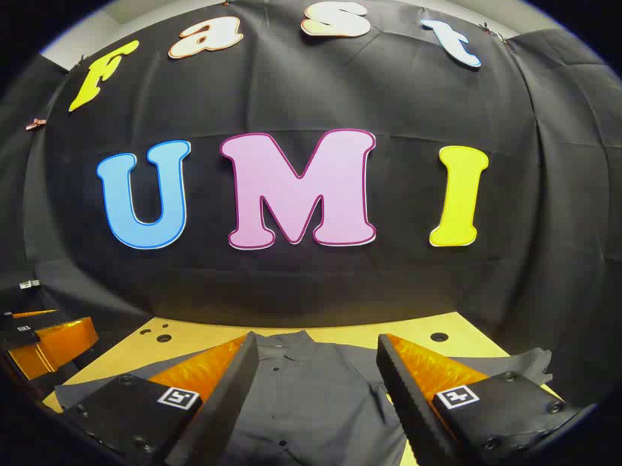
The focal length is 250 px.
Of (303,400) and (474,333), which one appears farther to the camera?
(474,333)

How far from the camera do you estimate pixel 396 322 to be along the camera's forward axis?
742mm

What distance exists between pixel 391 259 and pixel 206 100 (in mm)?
704

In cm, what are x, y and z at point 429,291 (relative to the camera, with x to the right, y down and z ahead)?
(38.3, 21.5, 69.5)

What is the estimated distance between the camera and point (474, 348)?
0.509 m

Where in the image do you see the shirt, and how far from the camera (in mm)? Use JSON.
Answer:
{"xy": [304, 416], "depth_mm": 347}

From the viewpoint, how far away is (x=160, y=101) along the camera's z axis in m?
0.468

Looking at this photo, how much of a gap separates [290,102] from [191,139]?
0.895 feet

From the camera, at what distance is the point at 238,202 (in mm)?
579

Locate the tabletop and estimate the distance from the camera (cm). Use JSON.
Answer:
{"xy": [191, 334], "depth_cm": 64.1}

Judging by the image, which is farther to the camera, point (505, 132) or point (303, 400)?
point (505, 132)

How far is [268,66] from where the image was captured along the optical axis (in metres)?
0.477

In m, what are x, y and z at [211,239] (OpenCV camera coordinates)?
(-0.269, 0.020, 0.615)

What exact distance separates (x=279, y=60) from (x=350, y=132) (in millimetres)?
299

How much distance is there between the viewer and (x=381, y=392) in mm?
402

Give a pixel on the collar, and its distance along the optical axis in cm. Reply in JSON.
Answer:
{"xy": [290, 346], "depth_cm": 64.2}

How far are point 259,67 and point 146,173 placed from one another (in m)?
0.429

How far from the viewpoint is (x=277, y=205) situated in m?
0.586

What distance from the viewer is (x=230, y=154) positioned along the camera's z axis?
540 mm

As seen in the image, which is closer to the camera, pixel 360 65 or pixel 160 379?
pixel 160 379
